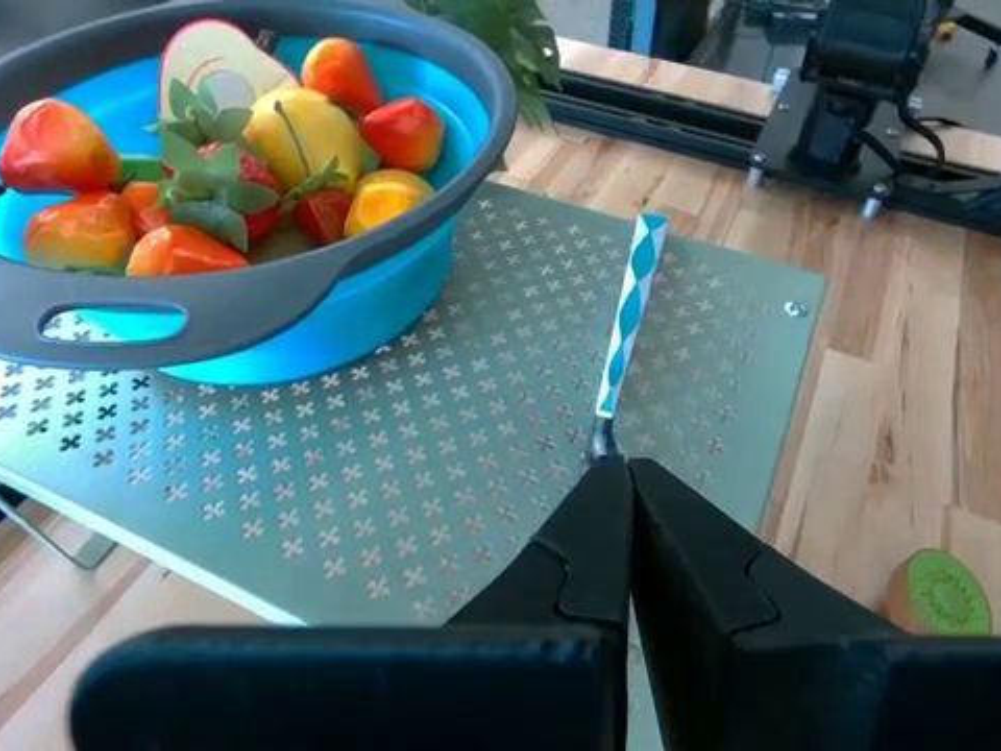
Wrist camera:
To keep the part of the bowl @ (257, 324) in the shot while discarding one half, left or right, which half goes?
Answer: right
In a list sorted by decreasing x-coordinate, would an object exactly at the image centre come before or after the bowl @ (257, 324)?
Answer: before
